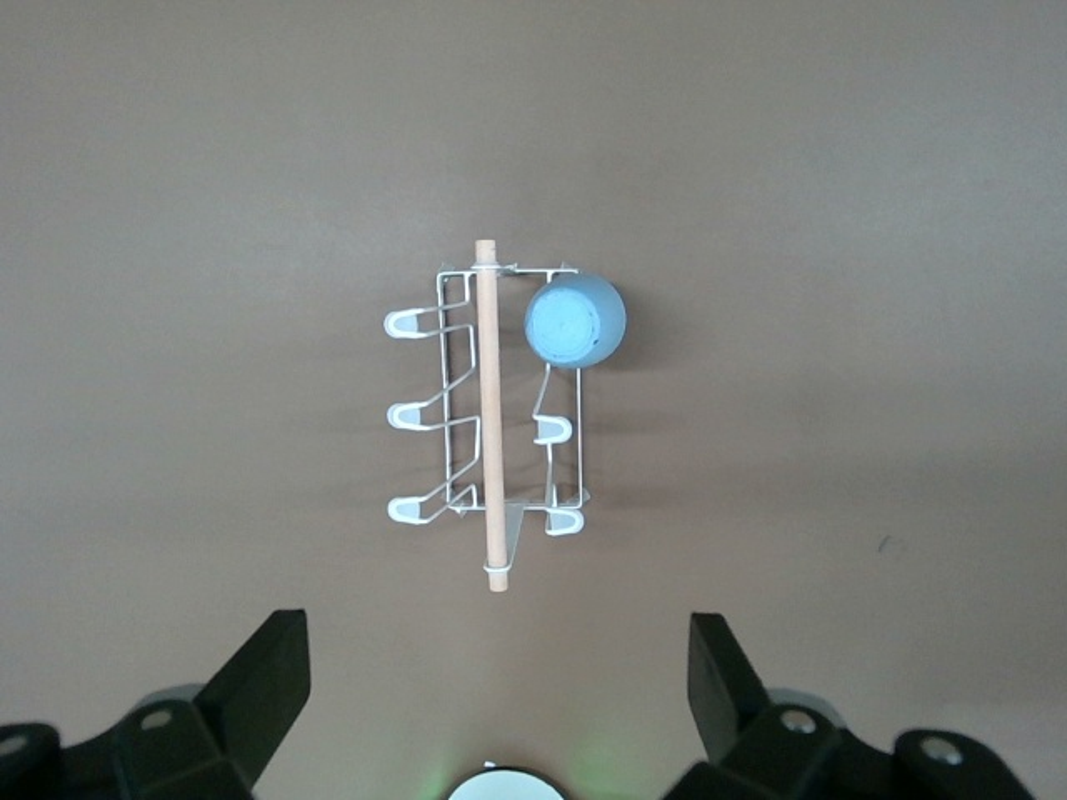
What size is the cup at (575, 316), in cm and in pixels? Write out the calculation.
Actual span ≈ 6.7 cm
Opposite edges: (575, 275), (575, 369)
Apparent span = 369 - 275 = 94 px
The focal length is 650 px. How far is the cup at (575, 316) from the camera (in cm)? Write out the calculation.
Distance from the camera = focal length × actual span / apparent span = 650 × 6.7 / 94 = 46.3 cm
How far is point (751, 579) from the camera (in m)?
0.643
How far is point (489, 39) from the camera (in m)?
0.572
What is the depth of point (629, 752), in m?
0.682
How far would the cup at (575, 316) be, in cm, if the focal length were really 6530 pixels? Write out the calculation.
Distance from the camera = focal length × actual span / apparent span = 6530 × 6.7 / 94 = 465.4 cm
